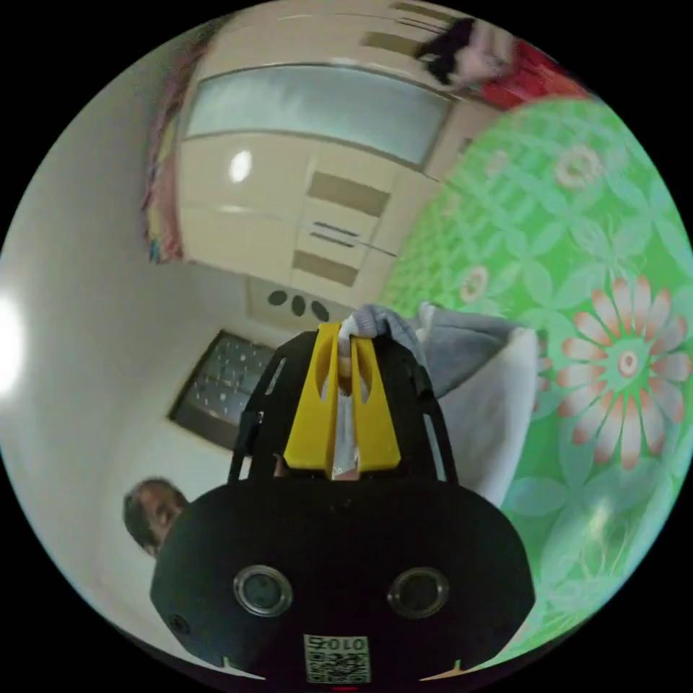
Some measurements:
Measured from the camera, pixel (195, 440) is six feet away.
Relative to the camera, pixel (256, 215) sits at a depth of three feet.
Looking at pixel (283, 220) and pixel (207, 333), the one further back is pixel (207, 333).
The distance from the camera to pixel (183, 347) comes out to eight feet.
Seen from the camera, pixel (182, 257) lies at a depth of four feet.
Seen from the camera, pixel (183, 345) lies at a depth of eight feet.
The segment joining pixel (283, 220) and pixel (207, 333) has a length of eight feet.
